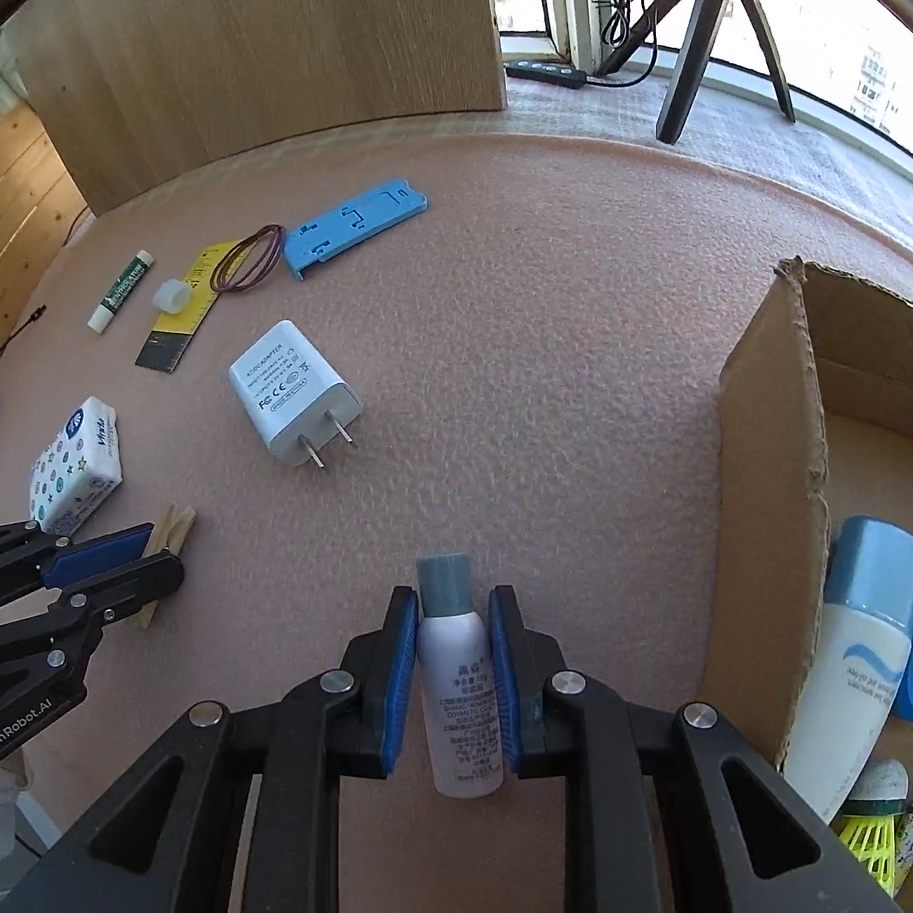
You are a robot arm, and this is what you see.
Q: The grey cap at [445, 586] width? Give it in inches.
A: Close to 0.6 inches.
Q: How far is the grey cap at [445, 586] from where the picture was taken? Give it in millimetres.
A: 117 millimetres.
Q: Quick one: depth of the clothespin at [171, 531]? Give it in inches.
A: I'd say 6.5 inches.
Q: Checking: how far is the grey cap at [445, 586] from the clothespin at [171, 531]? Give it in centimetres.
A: 13.3 centimetres or so.
